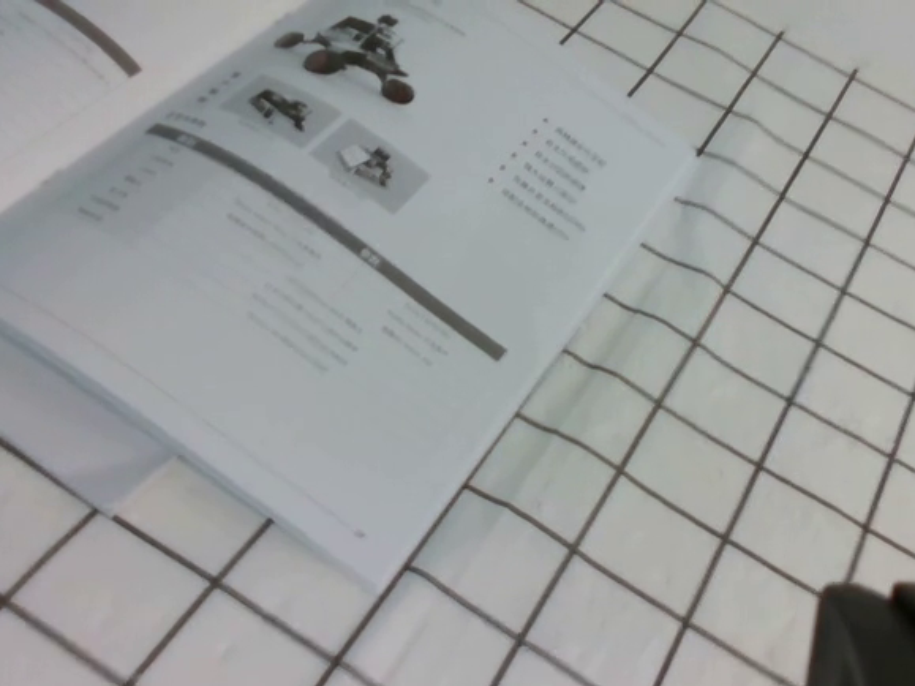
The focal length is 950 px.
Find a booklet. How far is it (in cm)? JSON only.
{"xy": [324, 264], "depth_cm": 37.1}
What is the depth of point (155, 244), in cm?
35.8
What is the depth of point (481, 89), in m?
0.445
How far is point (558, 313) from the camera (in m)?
0.395
